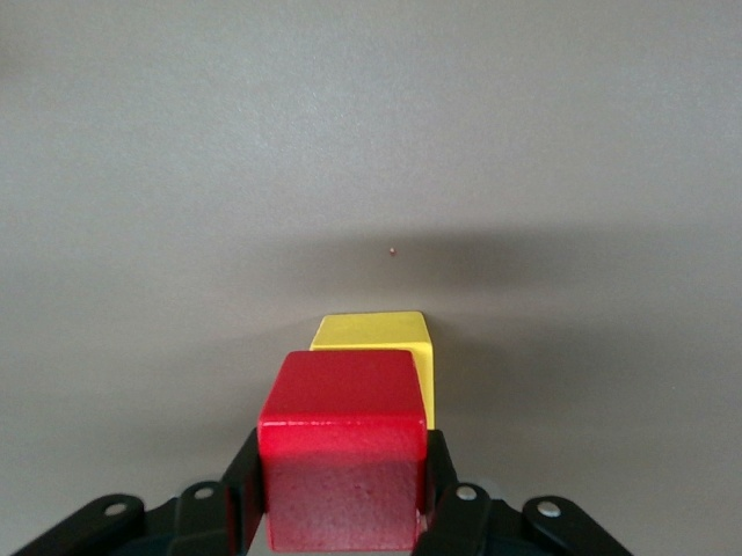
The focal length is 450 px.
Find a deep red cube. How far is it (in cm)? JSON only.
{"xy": [341, 417], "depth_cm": 13.1}
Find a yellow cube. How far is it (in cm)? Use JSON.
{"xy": [376, 336], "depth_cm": 19.2}
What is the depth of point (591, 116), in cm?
20.0
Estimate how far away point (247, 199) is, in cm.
21.3
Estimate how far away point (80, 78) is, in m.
0.203
